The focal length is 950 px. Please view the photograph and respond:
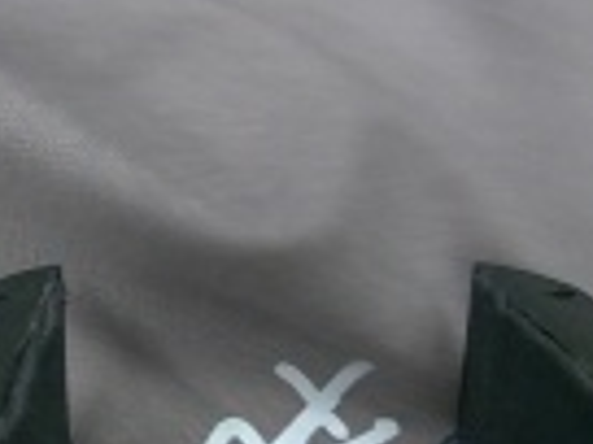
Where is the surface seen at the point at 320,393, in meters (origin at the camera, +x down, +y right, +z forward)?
(0.017, 0.002, 0.095)

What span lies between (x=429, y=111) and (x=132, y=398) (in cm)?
4.8

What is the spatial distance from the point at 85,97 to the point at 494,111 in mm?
47

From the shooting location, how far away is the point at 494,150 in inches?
4.31

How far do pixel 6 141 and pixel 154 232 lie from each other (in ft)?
0.07

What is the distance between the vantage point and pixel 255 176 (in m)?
0.10

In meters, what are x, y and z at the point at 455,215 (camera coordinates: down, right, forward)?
(-0.001, 0.016, 0.104)

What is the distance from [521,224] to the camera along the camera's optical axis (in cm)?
10.4

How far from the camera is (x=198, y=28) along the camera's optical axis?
11.6cm

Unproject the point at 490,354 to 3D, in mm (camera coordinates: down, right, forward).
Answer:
(13, 18, 91)

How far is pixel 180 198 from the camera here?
10.0 centimetres

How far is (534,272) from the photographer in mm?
101

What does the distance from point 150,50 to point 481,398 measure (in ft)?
0.18

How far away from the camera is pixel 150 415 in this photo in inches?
3.62

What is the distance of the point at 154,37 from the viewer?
0.12m

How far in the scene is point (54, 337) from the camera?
87 millimetres

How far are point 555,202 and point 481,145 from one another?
0.41 inches
